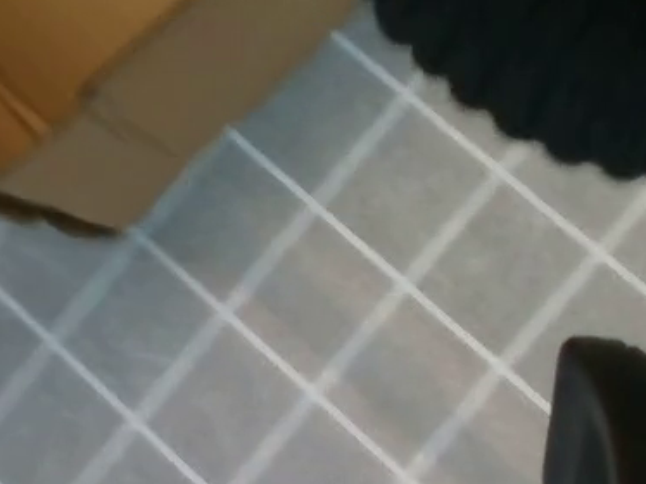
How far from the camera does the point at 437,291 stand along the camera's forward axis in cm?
34.9

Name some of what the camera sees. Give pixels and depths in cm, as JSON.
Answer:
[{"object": "gridded table", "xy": [261, 446], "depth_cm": 35.1}]

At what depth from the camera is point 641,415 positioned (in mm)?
94

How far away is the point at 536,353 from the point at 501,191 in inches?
2.11

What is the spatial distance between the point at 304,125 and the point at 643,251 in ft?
0.380

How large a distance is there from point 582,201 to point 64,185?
17.0 cm

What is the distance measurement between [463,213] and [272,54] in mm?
84

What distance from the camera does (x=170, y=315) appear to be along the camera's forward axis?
35.5 cm

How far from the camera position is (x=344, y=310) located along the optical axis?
13.82 inches

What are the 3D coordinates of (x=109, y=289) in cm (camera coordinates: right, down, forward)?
(-7.3, 1.7, 35.7)

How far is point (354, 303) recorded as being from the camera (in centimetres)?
35.1

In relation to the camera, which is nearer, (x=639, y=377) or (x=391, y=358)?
(x=639, y=377)

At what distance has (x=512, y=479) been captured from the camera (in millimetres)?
344

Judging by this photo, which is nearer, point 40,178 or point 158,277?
point 40,178

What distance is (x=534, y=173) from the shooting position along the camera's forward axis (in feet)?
1.145

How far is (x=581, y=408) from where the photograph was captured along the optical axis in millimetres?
97

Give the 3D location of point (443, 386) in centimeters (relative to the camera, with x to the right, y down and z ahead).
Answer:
(3.9, 4.7, 34.7)

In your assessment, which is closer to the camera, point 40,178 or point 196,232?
point 40,178
